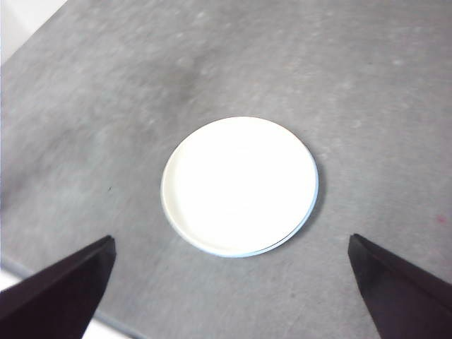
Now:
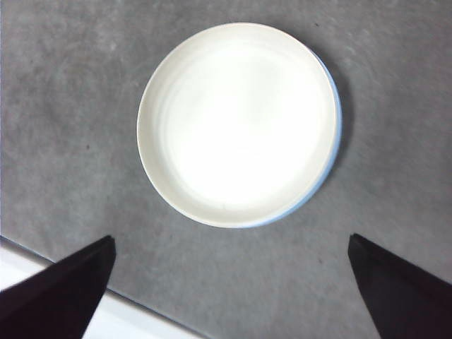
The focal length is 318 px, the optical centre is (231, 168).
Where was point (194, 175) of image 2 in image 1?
[198, 218]
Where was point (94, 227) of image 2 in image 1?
hidden
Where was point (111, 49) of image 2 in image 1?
[150, 122]
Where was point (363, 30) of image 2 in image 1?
[335, 138]
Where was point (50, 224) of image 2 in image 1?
[54, 248]
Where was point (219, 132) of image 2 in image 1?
[224, 188]
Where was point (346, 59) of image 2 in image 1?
[322, 154]
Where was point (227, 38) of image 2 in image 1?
[241, 126]
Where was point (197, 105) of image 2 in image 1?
[211, 167]
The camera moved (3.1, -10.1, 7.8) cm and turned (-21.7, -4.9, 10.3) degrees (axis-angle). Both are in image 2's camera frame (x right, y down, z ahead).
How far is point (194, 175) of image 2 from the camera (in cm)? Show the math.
Same point in image 1: (198, 218)
Lens distortion: small
With the camera's turn undone = (198, 218) rotated by (21.7, 4.9, -10.3) degrees = (224, 99)
Parallax in y = 99 - 175 = -76 px
Pixels from centre = 99 - 168 = -69 px
Depth = (focal length * move down - pixels from centre * move ahead) / parallax = (318 * (-10.1) - (-69) * 7.8) / (-76) = (-3211.8 - (-538.2)) / (-76) = -2673.6 / (-76) = 35.2 cm
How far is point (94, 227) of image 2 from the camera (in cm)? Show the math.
Same point in image 1: hidden, so can't triangulate
Estimated depth ~ 39.4 cm
